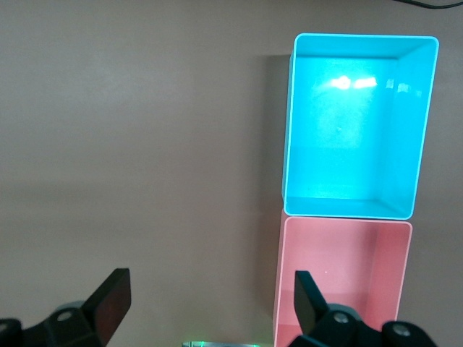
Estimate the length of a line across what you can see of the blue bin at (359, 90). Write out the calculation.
Physical size ≈ 32.2 cm
Edges: (354, 217), (365, 36)
Size in pixels = √((365 − 354)² + (217 − 36)²) = 181 px
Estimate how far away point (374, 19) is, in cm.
54.7
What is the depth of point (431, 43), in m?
0.471
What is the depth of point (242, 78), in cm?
57.6
